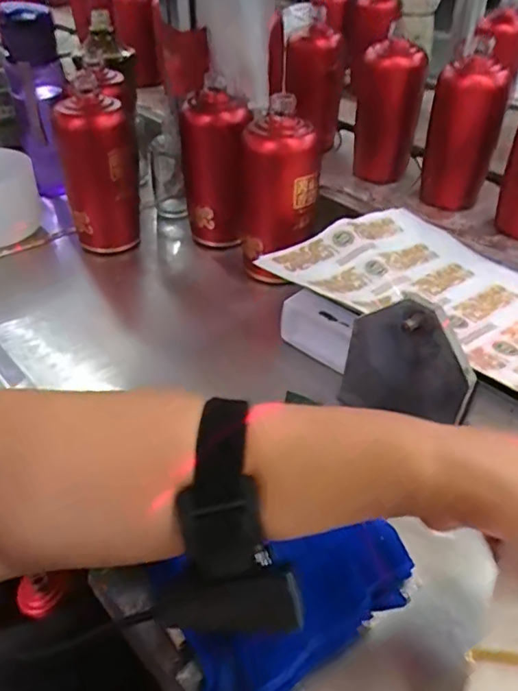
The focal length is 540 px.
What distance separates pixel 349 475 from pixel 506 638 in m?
0.127

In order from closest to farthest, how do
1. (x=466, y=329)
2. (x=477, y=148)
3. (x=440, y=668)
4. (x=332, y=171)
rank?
(x=440, y=668)
(x=466, y=329)
(x=477, y=148)
(x=332, y=171)

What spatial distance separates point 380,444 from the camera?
237mm

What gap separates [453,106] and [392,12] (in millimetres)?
424

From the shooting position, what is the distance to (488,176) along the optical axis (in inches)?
27.17

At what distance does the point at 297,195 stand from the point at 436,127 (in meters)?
0.247

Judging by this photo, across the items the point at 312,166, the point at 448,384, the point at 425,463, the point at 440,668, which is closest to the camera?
the point at 425,463

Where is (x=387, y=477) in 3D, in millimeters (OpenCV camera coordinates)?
(57, 59, 241)

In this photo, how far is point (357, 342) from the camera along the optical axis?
1.373 ft

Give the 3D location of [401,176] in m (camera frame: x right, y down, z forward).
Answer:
(0.203, -0.240, 0.769)

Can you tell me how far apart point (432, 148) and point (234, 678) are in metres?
0.621

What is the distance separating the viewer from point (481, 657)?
0.269 m

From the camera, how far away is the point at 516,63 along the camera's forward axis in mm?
802

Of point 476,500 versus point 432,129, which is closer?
point 476,500

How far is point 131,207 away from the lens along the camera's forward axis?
600 millimetres

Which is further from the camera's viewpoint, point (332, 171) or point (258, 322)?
point (332, 171)

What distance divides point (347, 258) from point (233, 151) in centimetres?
17.6

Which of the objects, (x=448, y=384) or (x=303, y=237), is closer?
(x=448, y=384)

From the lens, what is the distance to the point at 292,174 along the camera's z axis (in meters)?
0.527

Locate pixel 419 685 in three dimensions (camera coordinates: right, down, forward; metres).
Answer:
(0.096, 0.203, 0.323)

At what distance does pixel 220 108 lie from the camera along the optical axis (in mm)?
576

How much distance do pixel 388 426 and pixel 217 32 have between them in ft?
1.754

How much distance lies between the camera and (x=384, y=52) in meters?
0.679
